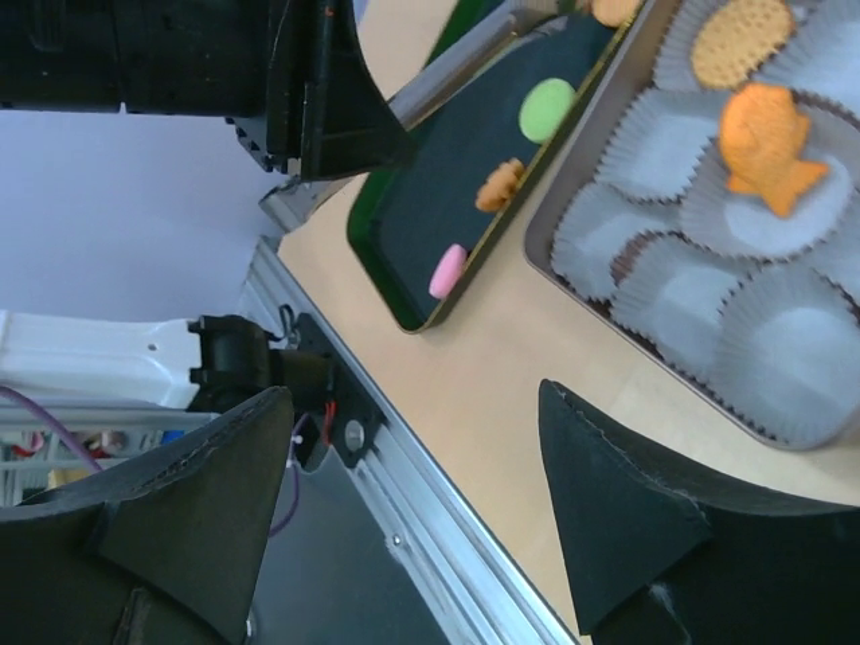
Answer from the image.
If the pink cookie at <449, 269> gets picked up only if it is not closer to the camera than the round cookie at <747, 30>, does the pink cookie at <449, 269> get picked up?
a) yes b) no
a) yes
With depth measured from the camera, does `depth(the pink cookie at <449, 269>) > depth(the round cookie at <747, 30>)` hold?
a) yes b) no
a) yes
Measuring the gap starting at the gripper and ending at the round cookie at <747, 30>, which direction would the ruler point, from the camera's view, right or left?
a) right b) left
a) right
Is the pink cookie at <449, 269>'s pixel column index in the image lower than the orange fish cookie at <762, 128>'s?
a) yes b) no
a) yes
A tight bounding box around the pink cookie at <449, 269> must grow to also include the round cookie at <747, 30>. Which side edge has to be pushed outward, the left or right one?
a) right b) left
a) right
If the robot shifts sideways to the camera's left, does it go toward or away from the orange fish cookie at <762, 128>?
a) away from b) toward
a) away from
